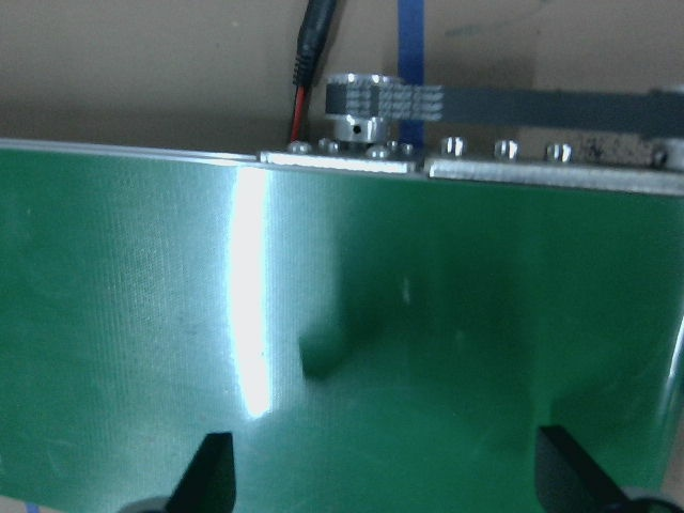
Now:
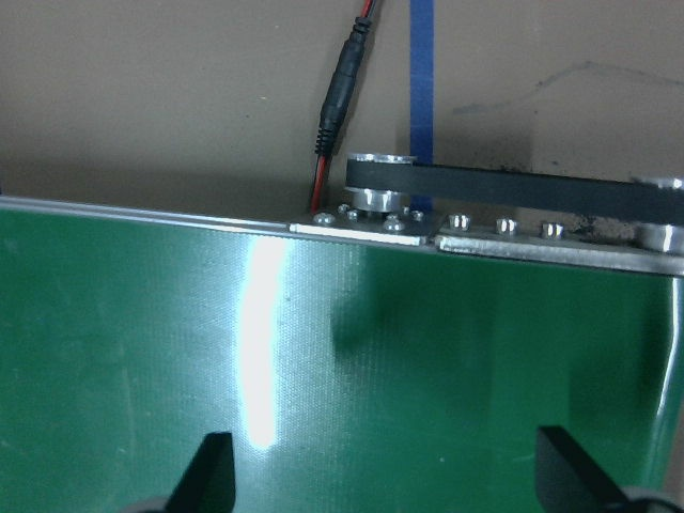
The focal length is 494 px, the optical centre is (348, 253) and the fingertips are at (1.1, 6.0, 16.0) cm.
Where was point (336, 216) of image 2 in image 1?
[313, 145]
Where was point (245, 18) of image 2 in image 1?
out of view
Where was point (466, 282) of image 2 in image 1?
[460, 212]
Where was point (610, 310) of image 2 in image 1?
[625, 239]
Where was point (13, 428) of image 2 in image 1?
out of view
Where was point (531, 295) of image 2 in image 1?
[535, 224]
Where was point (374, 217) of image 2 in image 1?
[357, 148]
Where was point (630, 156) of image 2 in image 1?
[645, 79]
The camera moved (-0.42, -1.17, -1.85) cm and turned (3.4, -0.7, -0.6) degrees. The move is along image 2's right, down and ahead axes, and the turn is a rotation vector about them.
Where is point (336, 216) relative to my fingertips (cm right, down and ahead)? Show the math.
Same point in image 1: (313, 145)
Lens distortion: small
Corrected for the turn = (313, 145) rotated by (-3.4, 0.7, 0.6) degrees = (320, 175)
Shift in y = 175 − 216 = -41 px
Pixels from centre = 175 − 253 = -78 px
Depth = (focal length × move down − pixels from centre × move ahead) / shift = (494 × (-1.17) − (-78) × (-1.85)) / (-41) = (-577.98 − 144.3) / (-41) = -722.28 / (-41) = 17.6 cm
Right of the camera = (x − centre x) × depth / focal length = (336 − 348) × 17.6 / 494 = -0.4 cm
Down from the camera = (y − centre y) × depth / focal length = (216 − 253) × 17.6 / 494 = -1.3 cm
From the fingertips = (right, down, depth) − fingertips = (-0.4, -1.3, 17.6) − (1.1, 6.0, 16.0) = (-1.5, -7.3, 1.6) cm
Between the fingers? no
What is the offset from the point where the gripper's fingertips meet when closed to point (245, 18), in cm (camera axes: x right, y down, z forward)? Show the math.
Same point in image 1: out of view, so can't triangulate
Depth ≈ 22.7 cm
Right of the camera = (x − centre x) × depth / focal length = (245 − 348) × 22.7 / 494 = -4.7 cm
Down from the camera = (y − centre y) × depth / focal length = (18 − 253) × 22.7 / 494 = -10.8 cm
From the fingertips = (right, down, depth) − fingertips = (-4.7, -10.8, 22.7) − (1.1, 6.0, 16.0) = (-5.8, -16.8, 6.7) cm
Between the fingers? no
